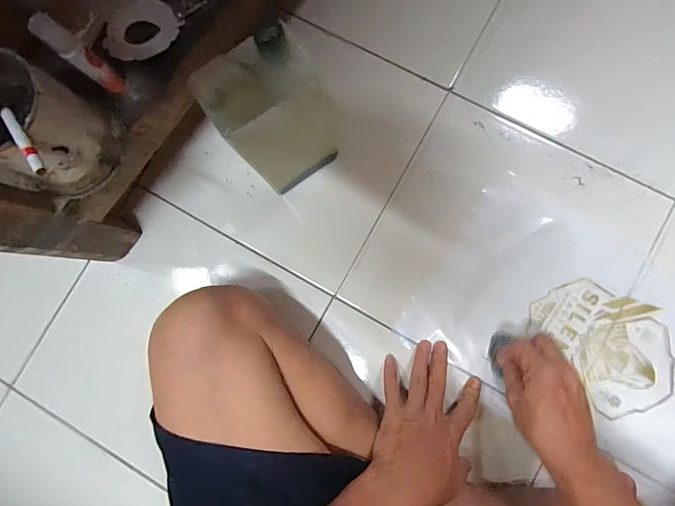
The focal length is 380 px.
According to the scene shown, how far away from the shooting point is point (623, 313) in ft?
1.44

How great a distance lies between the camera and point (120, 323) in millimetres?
510

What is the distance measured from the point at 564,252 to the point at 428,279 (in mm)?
166

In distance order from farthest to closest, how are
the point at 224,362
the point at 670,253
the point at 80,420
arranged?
1. the point at 80,420
2. the point at 670,253
3. the point at 224,362

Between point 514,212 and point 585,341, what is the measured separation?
0.17 metres

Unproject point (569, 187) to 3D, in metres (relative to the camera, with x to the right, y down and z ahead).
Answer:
(0.283, -0.080, 0.462)

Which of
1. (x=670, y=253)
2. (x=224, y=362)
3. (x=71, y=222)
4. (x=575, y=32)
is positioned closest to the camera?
(x=224, y=362)

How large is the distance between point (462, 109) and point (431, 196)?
0.12 meters

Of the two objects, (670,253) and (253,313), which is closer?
(253,313)

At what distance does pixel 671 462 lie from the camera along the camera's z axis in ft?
1.40

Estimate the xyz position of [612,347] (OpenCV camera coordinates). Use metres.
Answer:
(0.315, 0.108, 0.436)

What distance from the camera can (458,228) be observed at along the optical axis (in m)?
0.48

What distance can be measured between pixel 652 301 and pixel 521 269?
5.71 inches

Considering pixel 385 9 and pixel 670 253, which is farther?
pixel 385 9

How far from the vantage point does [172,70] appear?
1.248 ft

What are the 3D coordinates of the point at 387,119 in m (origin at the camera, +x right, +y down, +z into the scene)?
(0.065, -0.172, 0.488)

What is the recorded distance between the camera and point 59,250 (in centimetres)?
39.6

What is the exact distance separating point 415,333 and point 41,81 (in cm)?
42.4

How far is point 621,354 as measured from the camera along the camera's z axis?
434mm

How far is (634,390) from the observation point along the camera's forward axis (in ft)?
1.41

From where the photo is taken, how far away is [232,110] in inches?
12.05

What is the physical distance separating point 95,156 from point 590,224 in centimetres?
53.4
